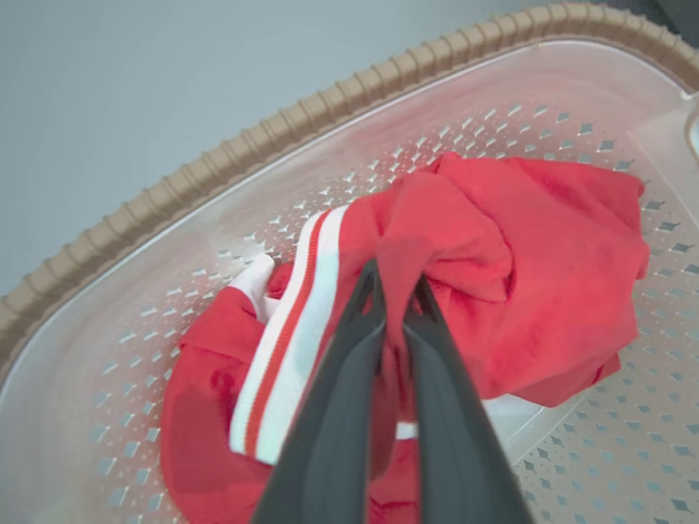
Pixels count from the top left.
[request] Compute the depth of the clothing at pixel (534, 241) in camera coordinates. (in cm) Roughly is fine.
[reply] Around 14cm.
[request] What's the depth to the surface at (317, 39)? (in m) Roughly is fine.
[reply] I'd estimate 0.26m.
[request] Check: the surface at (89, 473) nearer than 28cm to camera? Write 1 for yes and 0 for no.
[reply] 1
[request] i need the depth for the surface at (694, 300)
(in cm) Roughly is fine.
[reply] 17cm.
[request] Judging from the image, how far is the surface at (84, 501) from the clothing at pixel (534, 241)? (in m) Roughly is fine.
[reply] I get 0.19m.
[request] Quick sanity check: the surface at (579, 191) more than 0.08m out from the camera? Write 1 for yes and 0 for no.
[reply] 1
